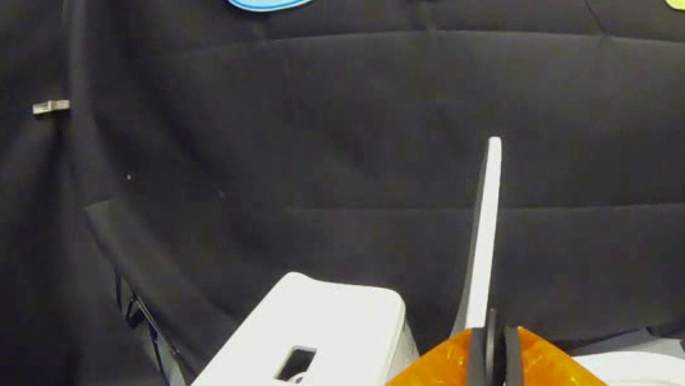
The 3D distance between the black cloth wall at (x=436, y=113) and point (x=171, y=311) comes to 114.3 centimeters.
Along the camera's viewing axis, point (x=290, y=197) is 95.5 centimeters out.
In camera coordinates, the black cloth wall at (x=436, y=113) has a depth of 78.2 centimeters.
